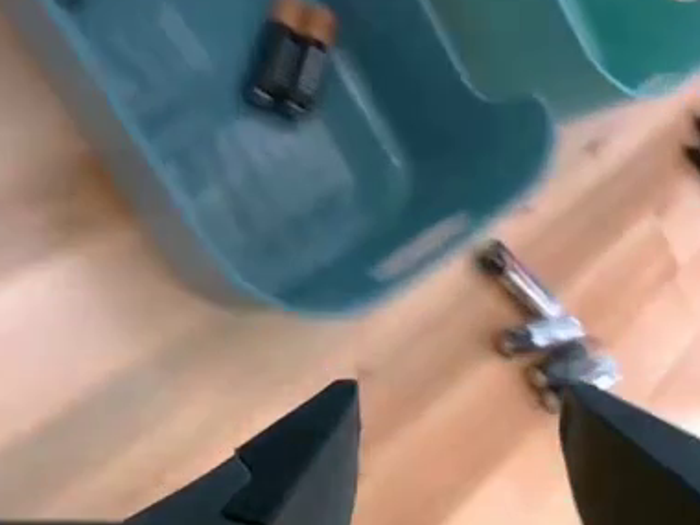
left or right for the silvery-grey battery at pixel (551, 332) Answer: right
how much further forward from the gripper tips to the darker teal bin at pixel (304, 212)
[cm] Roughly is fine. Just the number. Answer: 14
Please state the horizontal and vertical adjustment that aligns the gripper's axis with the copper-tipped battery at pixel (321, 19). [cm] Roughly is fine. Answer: left 5, then up 8
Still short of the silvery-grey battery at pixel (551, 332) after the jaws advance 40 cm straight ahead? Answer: no
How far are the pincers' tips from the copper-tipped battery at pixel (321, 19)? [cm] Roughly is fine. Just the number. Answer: 20
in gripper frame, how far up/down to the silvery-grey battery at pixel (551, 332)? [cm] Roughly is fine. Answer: down 6
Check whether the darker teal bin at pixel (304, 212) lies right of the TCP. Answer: no
